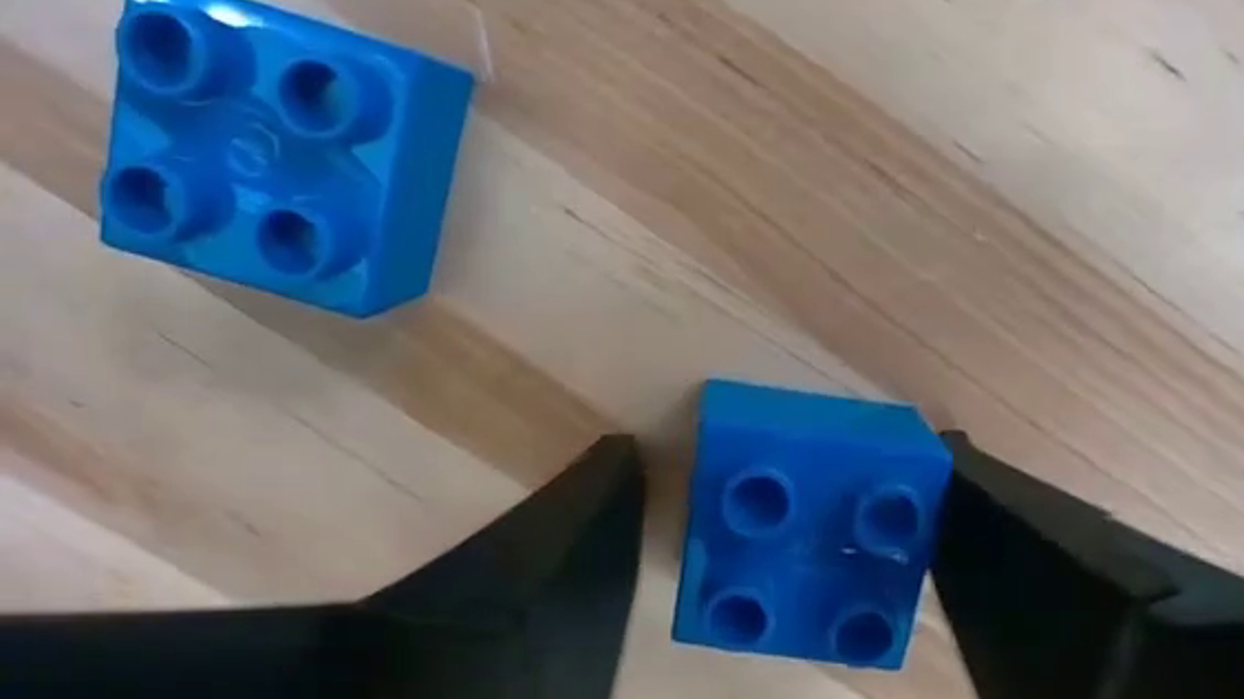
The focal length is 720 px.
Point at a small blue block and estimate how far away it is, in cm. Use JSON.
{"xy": [287, 120], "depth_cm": 7.4}
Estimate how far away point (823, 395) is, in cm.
10.3
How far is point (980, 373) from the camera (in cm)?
10.3
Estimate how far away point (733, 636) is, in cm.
8.9
